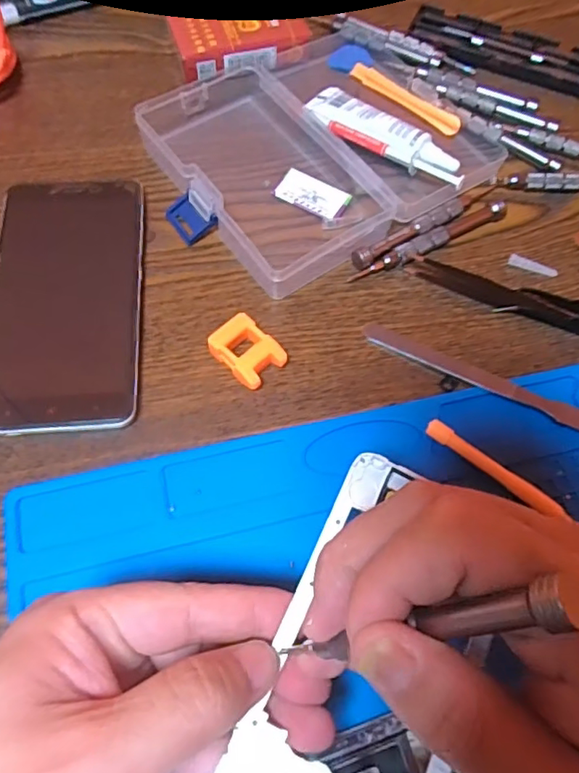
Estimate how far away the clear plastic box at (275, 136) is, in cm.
34.1
